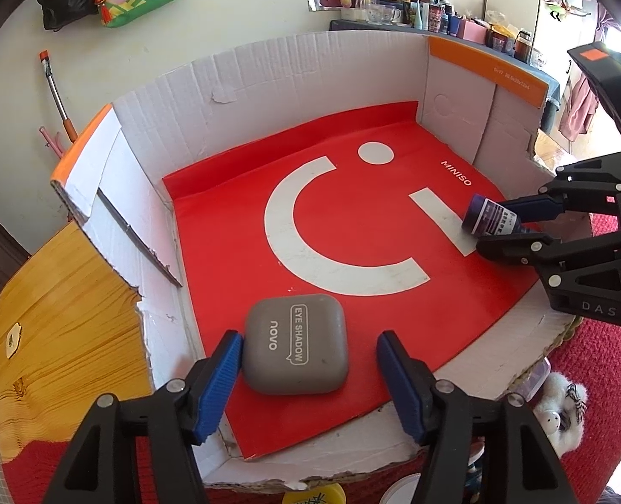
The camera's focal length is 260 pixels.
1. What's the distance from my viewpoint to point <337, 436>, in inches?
3.7
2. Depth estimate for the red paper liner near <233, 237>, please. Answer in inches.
6.9
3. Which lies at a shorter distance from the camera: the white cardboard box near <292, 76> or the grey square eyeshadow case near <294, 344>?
grey square eyeshadow case
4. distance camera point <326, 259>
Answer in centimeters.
15.8
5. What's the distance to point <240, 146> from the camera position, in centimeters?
19.5
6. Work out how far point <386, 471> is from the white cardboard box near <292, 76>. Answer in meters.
0.263
